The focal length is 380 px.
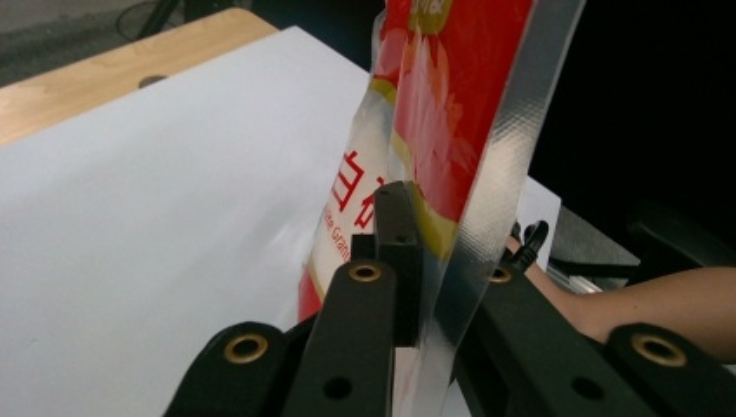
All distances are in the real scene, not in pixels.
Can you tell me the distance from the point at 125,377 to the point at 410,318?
0.26m

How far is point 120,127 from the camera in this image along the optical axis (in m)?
0.38

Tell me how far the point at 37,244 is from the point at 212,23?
1.374ft

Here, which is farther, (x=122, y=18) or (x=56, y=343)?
(x=122, y=18)

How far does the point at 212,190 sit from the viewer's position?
1.220 ft

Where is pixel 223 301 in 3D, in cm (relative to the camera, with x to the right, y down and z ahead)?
(-12.0, 7.7, 31.1)

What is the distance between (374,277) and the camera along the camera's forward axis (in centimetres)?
7.4

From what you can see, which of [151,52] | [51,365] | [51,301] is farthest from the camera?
[151,52]

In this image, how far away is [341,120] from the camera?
50.4 cm

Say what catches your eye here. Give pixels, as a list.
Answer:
- pouch [452, 105]

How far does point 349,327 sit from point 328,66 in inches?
22.11

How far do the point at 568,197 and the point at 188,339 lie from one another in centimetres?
127.4

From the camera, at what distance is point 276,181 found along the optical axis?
1.332 ft

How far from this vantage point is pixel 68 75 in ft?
1.37

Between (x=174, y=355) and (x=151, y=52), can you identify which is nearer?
(x=174, y=355)

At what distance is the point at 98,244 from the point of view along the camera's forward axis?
0.30m

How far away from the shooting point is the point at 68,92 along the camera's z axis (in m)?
0.40

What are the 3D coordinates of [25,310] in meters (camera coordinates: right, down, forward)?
(-0.238, 0.070, 0.259)
